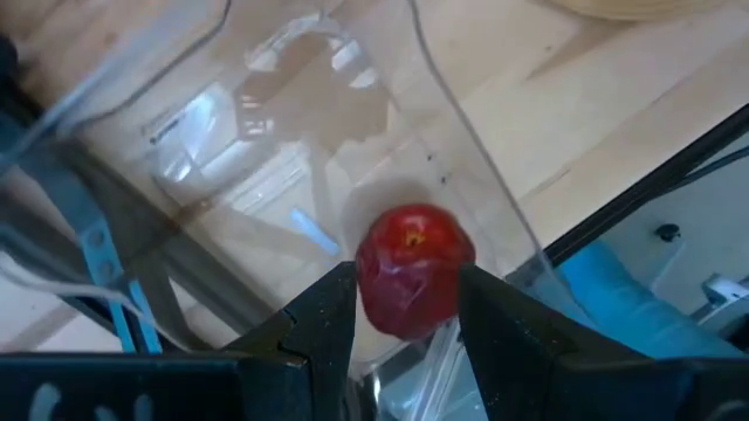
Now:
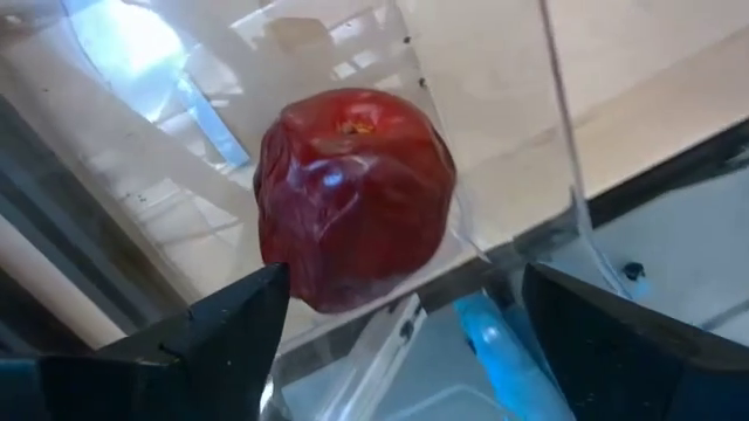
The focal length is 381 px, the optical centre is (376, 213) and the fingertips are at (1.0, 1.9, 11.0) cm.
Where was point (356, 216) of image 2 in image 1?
[423, 295]
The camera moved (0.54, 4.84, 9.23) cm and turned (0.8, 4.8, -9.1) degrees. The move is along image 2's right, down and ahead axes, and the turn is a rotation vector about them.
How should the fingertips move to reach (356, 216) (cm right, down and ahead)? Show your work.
Same point in image 1: (423, 295)
Lens distortion: small
Without the rotation = (423, 295) rotated by (-0.8, -4.8, 9.1) degrees = (377, 304)
Parallax in y = 304 - 216 = 88 px
Pixels from centre = 304 - 213 = 91 px
Depth = (focal length * move down - pixels from centre * move ahead) / parallax = (381 * 4.84 - 91 * 9.23) / 88 = (1844.04 - 839.93) / 88 = 1004.11 / 88 = 11.4 cm
Right of the camera = (x - centre x) * depth / focal length = (356 - 376) * 11.4 / 381 = -0.6 cm
Down from the camera = (y - centre y) * depth / focal length = (216 - 213) * 11.4 / 381 = 0.1 cm
From the fingertips = (right, down, depth) - fingertips = (-0.6, 0.1, 11.4) - (1.0, 1.9, 11.0) = (-1.6, -1.8, 0.4) cm
Is that point where the fingertips would close? maybe
